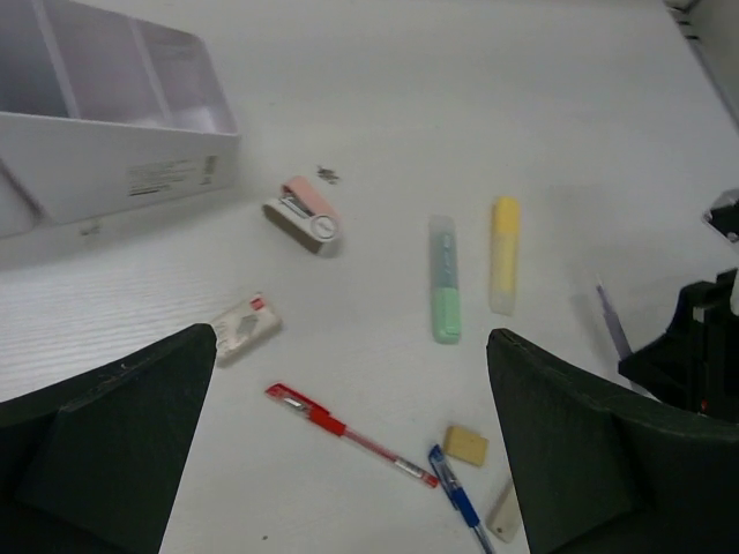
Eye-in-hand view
Is the gap between the camera and the spot at pixel (538, 233) smaller than 0.8m? (Y/N) Answer: Y.
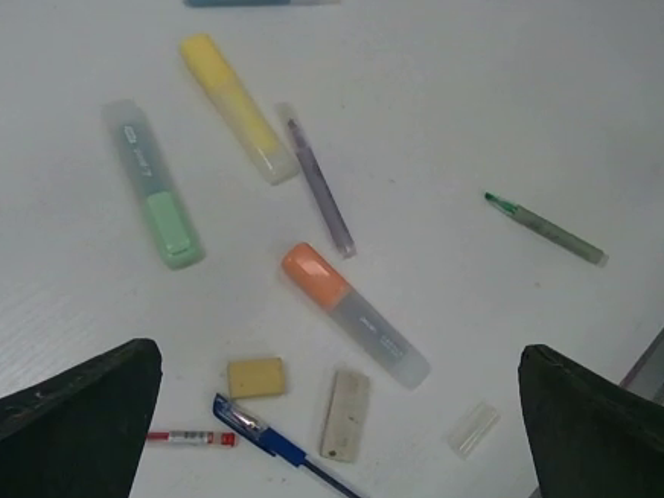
Is the gap between the camera and the spot at pixel (373, 195) smaller than 1m? (Y/N) Answer: Y.
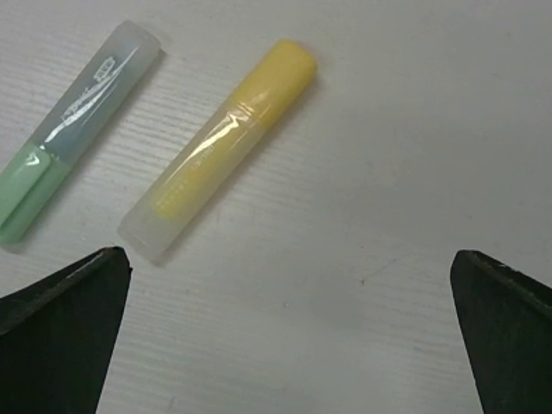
Is the gap between the camera and the spot at pixel (336, 276) smaller than 0.4m? (Y/N) Answer: Y.
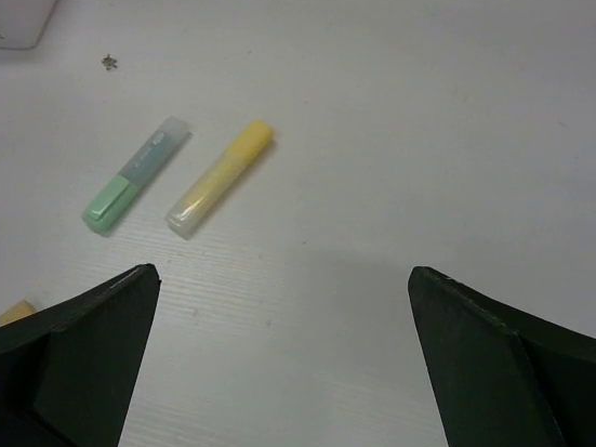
Is the gap between the camera and the spot at pixel (181, 393) smaller than 0.2m? (Y/N) Answer: N.
